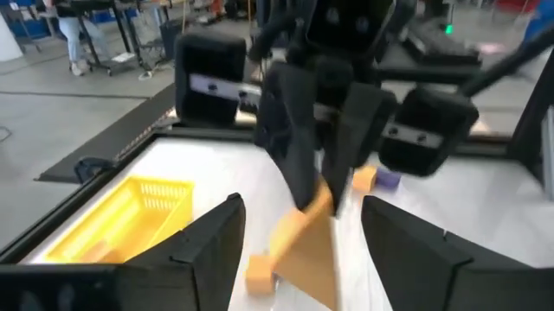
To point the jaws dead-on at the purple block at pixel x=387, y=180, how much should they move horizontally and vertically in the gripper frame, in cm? Right by 16.5 centimetres, down by 13.6 centimetres
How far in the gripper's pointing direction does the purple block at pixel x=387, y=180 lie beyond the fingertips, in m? 0.321 metres
